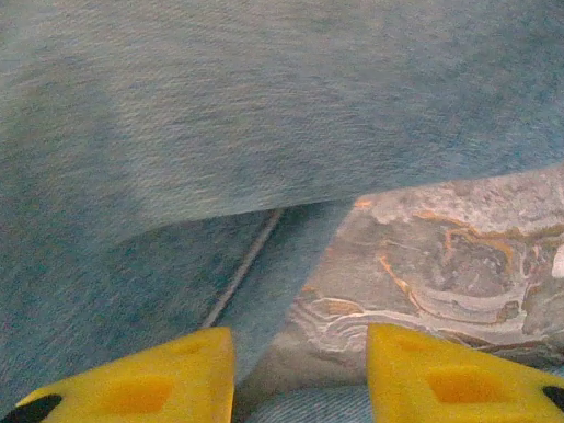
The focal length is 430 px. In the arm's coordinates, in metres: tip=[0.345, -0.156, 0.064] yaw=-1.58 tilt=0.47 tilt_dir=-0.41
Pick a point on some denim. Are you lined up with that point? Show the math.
Denim: pixel (171, 101)
Going straight down, the gripper lands at: (271, 299)
Offset right in the image: about -0.029 m
Offset up in the image: about 0.058 m
Image right, in the arm's axes = (cos(yaw), sin(yaw)) = (cos(-1.58), sin(-1.58)) = (-0.009, -1.000)
Image up, in the arm's axes = (-sin(yaw), cos(yaw)) = (1.000, -0.009)
Move = offset right * image right + offset up * image up = -0.029 * (-0.009, -1.000) + 0.058 * (1.000, -0.009) = (0.058, 0.028) m
Target = tip + move = (0.345, -0.156) + (0.058, 0.028) = (0.403, -0.128) m
Distance to move = sqrt(0.058^2 + 0.028^2) = 0.064 m
Lined up (within 0.02 m)? 0.064 >= 0.02, so no
